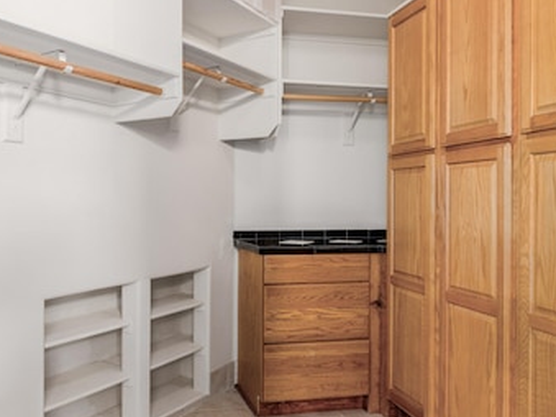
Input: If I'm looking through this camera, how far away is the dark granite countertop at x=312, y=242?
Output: 3.76 m
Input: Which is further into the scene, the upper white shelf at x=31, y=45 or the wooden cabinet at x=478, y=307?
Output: The wooden cabinet
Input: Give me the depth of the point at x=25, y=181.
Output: 2.43 m
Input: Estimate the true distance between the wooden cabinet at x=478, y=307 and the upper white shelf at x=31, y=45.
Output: 1.98 m
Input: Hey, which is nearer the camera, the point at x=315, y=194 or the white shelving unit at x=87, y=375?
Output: The white shelving unit at x=87, y=375
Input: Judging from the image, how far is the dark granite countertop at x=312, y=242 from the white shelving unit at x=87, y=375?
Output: 1.58 m
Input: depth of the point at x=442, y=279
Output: 2.72 m
